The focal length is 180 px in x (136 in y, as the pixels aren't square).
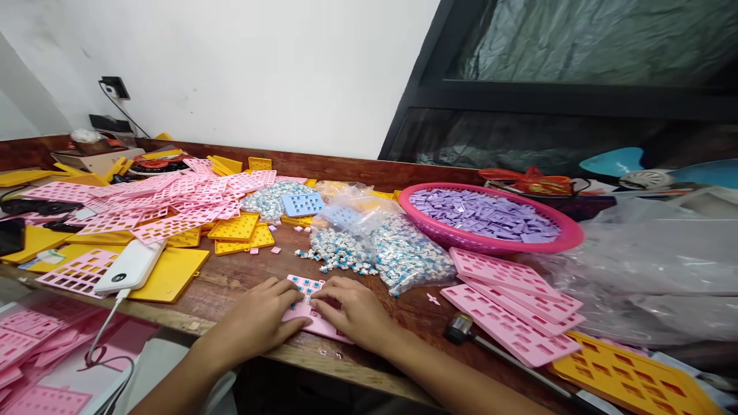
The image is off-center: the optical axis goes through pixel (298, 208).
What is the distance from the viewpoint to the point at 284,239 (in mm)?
487

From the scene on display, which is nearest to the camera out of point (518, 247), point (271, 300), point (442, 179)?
point (271, 300)

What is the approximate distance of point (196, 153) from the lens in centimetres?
80.7

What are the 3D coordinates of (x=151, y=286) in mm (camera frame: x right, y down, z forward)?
(-269, 191, 335)

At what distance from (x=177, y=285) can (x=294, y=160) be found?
63.8 centimetres

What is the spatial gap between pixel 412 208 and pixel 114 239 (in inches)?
28.62

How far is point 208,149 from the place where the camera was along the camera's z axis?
0.790 metres

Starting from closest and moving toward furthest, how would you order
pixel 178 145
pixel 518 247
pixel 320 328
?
1. pixel 320 328
2. pixel 518 247
3. pixel 178 145

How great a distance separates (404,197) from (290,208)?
324 mm

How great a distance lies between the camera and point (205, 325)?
28.9 centimetres

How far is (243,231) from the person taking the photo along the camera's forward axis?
48.6 cm

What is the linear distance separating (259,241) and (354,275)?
0.248m

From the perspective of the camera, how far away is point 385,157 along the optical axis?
2.233 feet

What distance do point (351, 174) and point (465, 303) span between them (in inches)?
22.69

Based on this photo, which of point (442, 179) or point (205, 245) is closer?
point (205, 245)

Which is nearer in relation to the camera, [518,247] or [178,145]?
[518,247]

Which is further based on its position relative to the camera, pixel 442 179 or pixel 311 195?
pixel 442 179

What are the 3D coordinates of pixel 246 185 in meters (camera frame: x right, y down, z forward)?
(-0.181, -0.108, 0.642)

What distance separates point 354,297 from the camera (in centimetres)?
25.8

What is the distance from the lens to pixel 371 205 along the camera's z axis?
61.3cm

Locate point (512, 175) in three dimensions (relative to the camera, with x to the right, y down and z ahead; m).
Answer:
(0.633, -0.127, 0.539)

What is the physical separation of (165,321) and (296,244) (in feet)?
0.976

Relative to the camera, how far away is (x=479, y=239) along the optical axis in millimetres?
374
